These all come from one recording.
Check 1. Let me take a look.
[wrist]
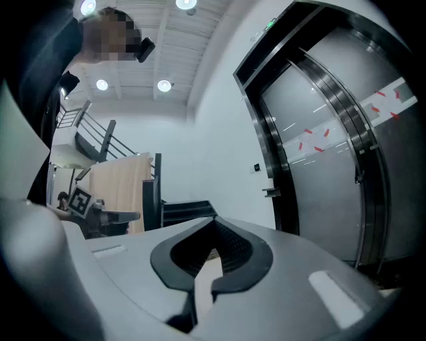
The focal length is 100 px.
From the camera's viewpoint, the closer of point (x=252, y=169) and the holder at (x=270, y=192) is the holder at (x=270, y=192).
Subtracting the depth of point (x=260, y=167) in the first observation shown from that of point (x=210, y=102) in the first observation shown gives 5.1 feet.
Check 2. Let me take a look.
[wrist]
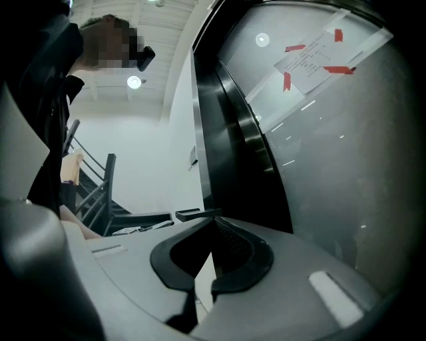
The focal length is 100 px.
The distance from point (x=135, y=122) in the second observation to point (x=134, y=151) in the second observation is 4.4 feet.
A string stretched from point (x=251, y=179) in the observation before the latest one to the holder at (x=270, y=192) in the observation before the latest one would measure 1.2 feet.
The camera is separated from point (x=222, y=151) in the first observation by 6.8 feet.
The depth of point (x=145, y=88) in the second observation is 10.9 feet.
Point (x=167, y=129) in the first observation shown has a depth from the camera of 13.4 feet.
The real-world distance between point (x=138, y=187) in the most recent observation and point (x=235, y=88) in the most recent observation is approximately 11.6 feet.
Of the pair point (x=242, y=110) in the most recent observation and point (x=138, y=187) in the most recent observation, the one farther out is point (x=138, y=187) in the most recent observation.
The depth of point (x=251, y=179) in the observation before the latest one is 4.4 feet.
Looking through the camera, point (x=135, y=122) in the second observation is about 10.9 feet away.
